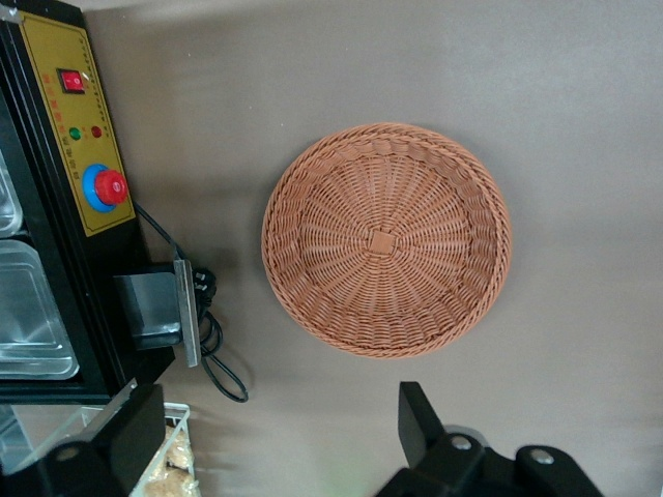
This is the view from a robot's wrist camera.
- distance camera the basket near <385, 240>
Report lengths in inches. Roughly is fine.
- 20 in
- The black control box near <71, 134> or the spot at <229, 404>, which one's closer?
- the black control box near <71, 134>
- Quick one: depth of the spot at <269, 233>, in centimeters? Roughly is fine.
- 49 cm
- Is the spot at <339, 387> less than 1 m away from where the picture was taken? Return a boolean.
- true
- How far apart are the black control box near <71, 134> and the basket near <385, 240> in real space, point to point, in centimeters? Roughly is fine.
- 38 cm
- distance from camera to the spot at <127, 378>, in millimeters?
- 521 mm
